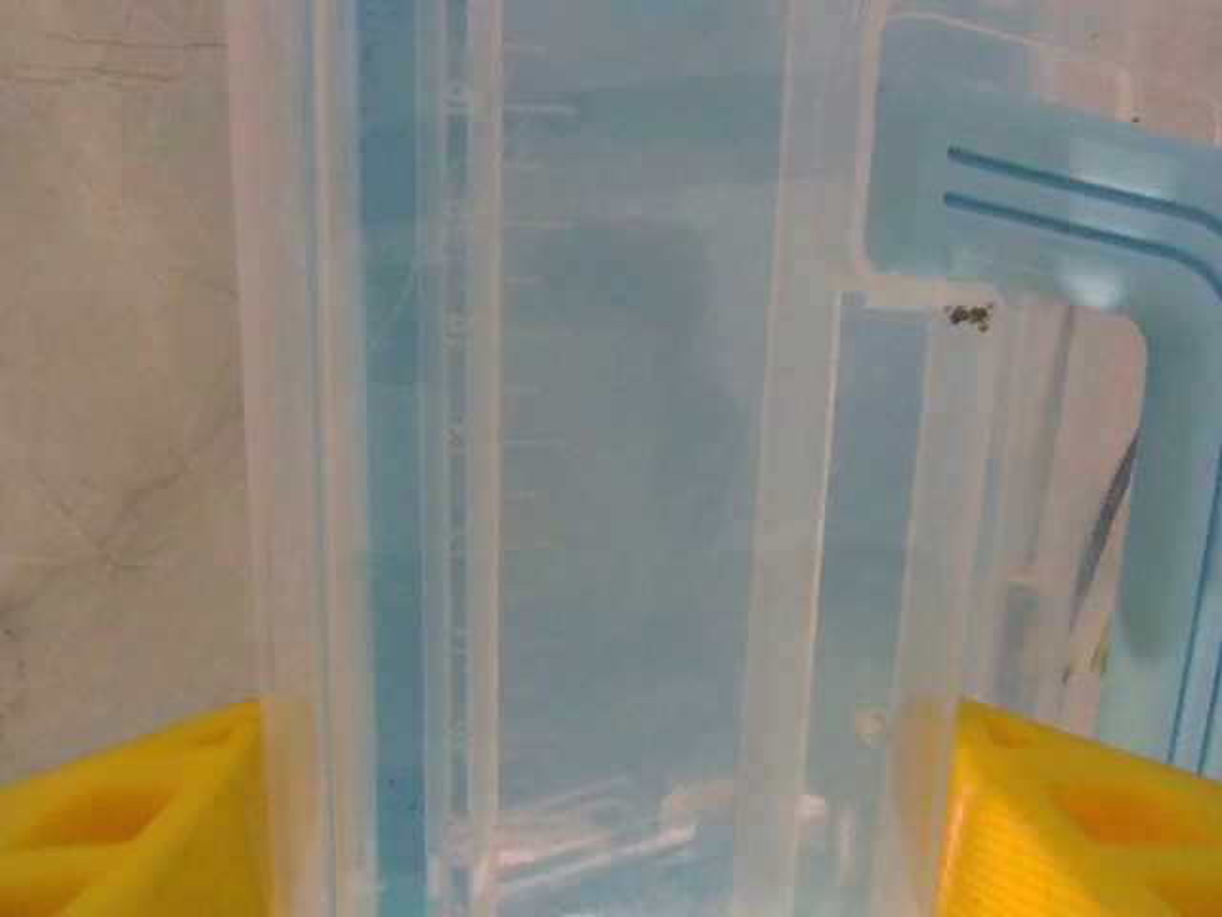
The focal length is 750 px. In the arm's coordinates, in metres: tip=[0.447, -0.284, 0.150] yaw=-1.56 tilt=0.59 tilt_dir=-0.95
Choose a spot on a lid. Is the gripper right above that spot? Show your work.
Lid: at (611, 478)
Where the gripper would land: (386, 544)
Offset right in the picture ~ 0.062 m
Offset up in the picture ~ 0.013 m
Picture right, in the arm's axes = (cos(yaw), sin(yaw)) = (cos(-1.56), sin(-1.56)) = (0.011, -1.000)
Picture up, in the arm's axes = (-sin(yaw), cos(yaw)) = (1.000, 0.011)
Move = offset right * picture right + offset up * picture up = 0.062 * (0.011, -1.000) + 0.013 * (1.000, 0.011) = (0.014, -0.062) m
New position = tip + move = (0.447, -0.284) + (0.014, -0.062) = (0.461, -0.346) m
Length of the move = sqrt(0.014**2 + (-0.062)**2) = 0.064 m
Lined up (within 0.02 m)? 0.064 >= 0.02, so no
